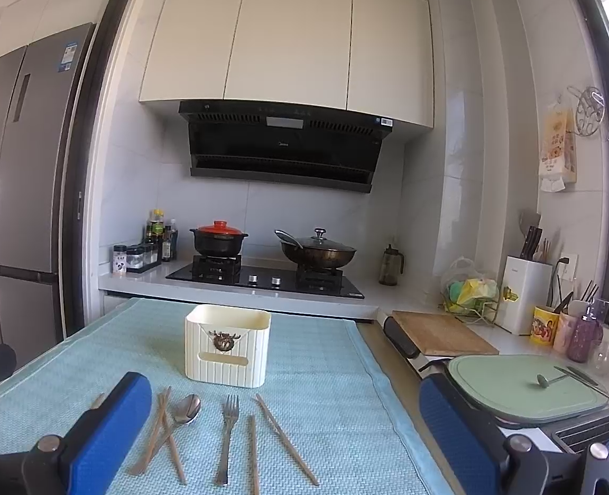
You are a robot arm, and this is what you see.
<question>Of the green board near (527, 385) and the wooden cutting board near (440, 332), which lies nearer to the camera?</question>
<answer>green board</answer>
<question>Which is further off, the holder near (227, 344) or the spot at pixel (508, 441)?</question>
<answer>holder near (227, 344)</answer>
<question>camera distance: the spot at pixel (512, 210) less than the spot at pixel (423, 184)? Answer yes or no.</question>
<answer>yes</answer>
<question>How far is the holder near (227, 344) from the spot at pixel (325, 133)? Use centimeters. A rough figure will do. Just the number.</question>
<answer>110</answer>
